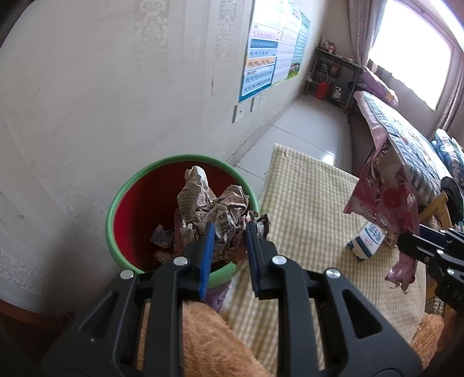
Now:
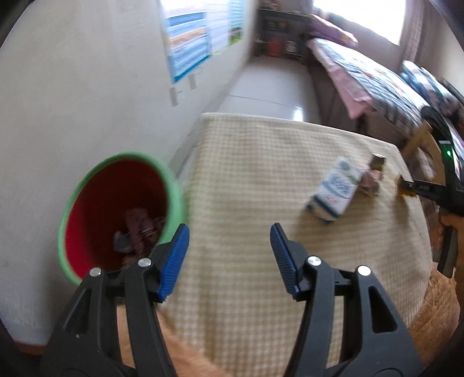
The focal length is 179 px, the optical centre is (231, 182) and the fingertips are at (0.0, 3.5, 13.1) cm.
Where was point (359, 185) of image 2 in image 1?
[385, 236]
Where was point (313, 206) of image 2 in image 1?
[353, 245]
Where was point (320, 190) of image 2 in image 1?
[361, 234]
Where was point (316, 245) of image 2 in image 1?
[349, 276]
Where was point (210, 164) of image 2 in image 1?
[281, 192]
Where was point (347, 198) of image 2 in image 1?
[378, 243]
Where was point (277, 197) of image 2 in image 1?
[328, 232]
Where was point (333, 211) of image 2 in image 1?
[367, 251]
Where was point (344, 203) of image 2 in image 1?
[375, 247]
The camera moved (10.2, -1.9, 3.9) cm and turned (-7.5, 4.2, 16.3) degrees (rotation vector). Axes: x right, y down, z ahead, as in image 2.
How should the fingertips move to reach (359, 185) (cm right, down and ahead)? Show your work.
In image 1: (385, 236)
Lens distortion: too large to triangulate
Depth: about 25.5 cm
Right of the camera: about 22.4 cm
Down from the camera: about 0.6 cm
Offset = (right, down, depth) - fingertips = (22.4, 0.6, 25.5) - (0.0, 3.5, 13.1) = (22.4, -2.9, 12.4) cm
Between the fingers? no
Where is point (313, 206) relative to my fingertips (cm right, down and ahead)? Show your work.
In image 1: (353, 245)
Lens distortion: too large to triangulate
Depth: about 24.4 cm
Right of the camera: about 12.1 cm
Down from the camera: about 3.6 cm
Offset = (right, down, depth) - fingertips = (12.1, 3.6, 24.4) - (0.0, 3.5, 13.1) = (12.1, 0.1, 11.3) cm
Between the fingers? no
